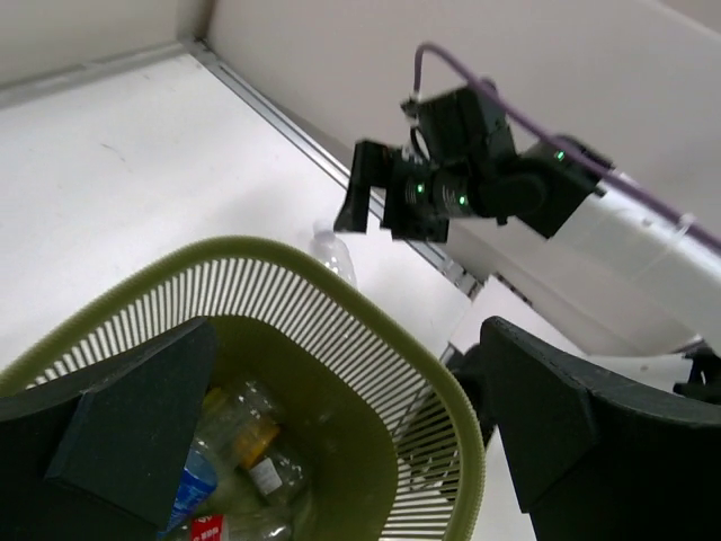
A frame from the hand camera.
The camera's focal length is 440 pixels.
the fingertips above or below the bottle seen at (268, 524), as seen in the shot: Above
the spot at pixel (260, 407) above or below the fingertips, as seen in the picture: Below
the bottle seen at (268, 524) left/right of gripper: Left
